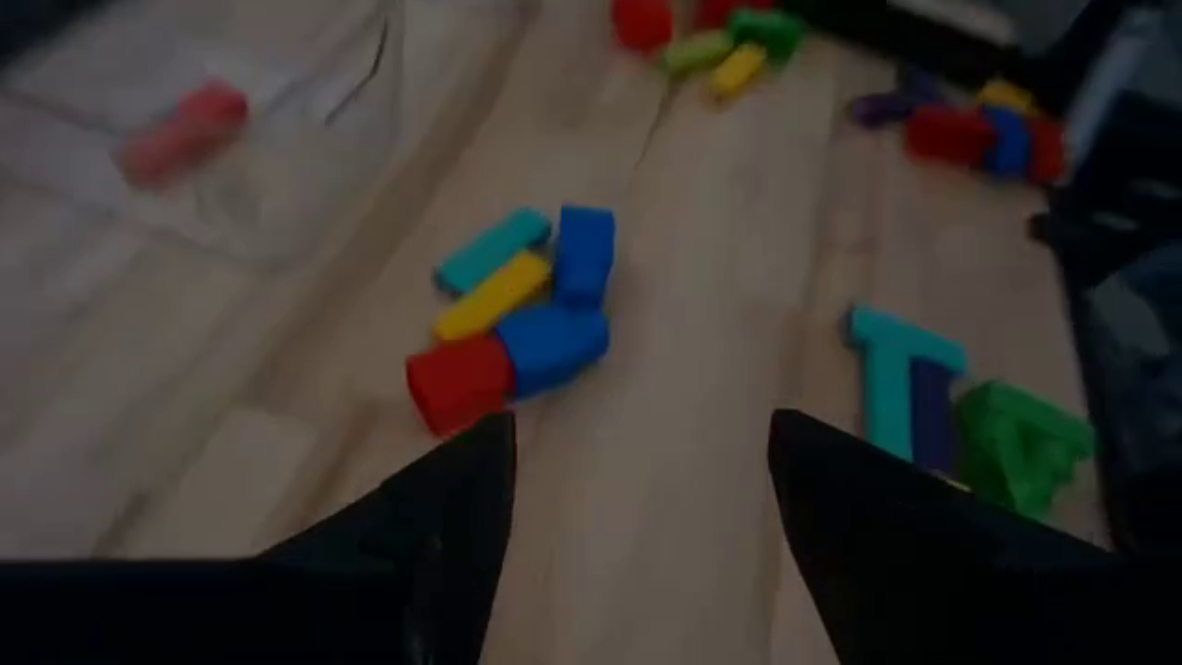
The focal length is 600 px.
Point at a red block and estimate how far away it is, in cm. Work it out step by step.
Location: (457, 375)
Opposite edges: (415, 400), (510, 364)
Size in pixels = sqrt((510 - 415)^2 + (400 - 364)^2) = 102 px
Real size: about 4.7 cm
Depth = focal length * real size / size in pixels = 600 * 4.7 / 102 = 27.6 cm
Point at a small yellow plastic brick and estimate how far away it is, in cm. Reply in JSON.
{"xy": [519, 278], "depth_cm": 33.8}
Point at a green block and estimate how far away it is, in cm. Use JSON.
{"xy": [699, 52], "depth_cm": 49.8}
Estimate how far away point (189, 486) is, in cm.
26.3
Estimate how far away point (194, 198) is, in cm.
34.1
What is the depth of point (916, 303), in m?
0.42
